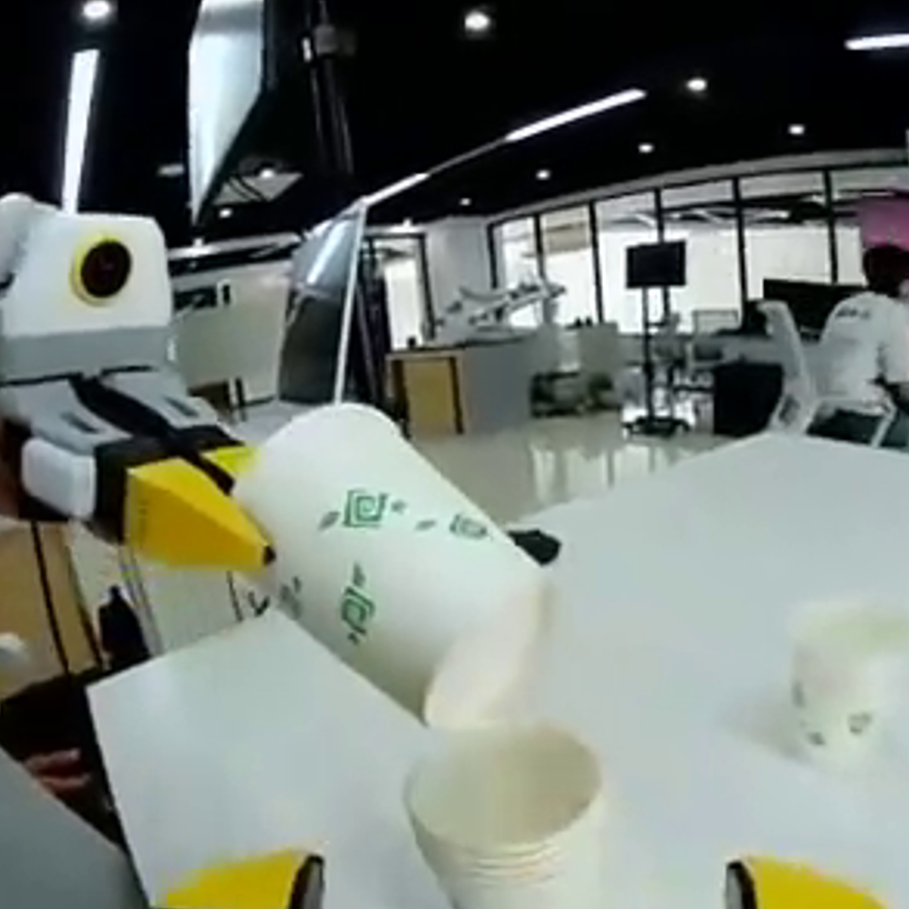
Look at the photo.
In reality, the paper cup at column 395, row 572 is 0.054 meters wide.
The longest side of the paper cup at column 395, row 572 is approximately 0.107 meters.
